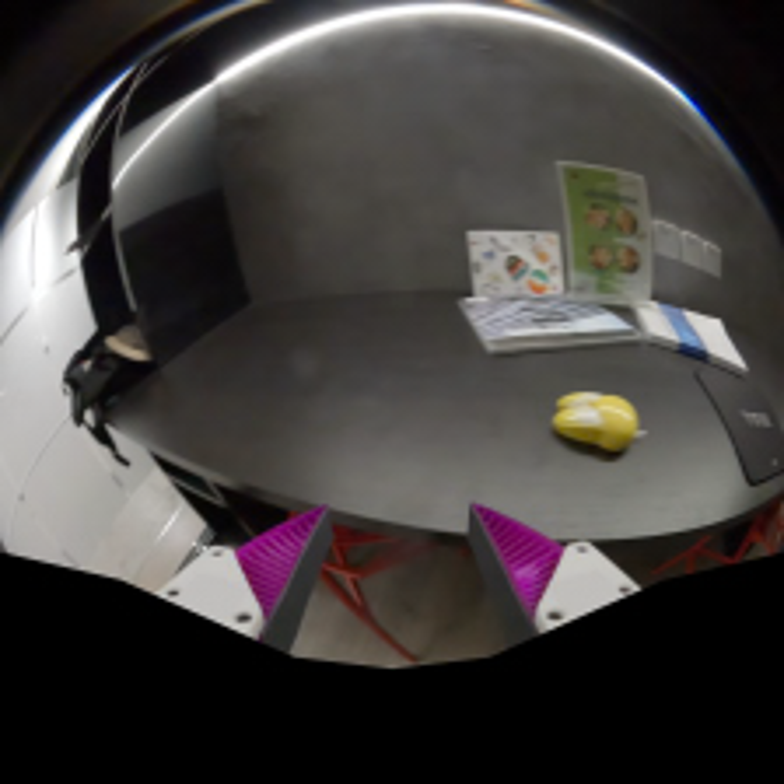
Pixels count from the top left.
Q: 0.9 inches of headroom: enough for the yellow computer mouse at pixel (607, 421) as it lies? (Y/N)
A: N.
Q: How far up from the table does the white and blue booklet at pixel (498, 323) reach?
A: Approximately 0.9 inches.
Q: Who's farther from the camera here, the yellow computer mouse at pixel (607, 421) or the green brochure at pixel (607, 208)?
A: The green brochure.
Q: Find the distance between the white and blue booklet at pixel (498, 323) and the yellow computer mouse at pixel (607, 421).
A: Approximately 11.3 inches.
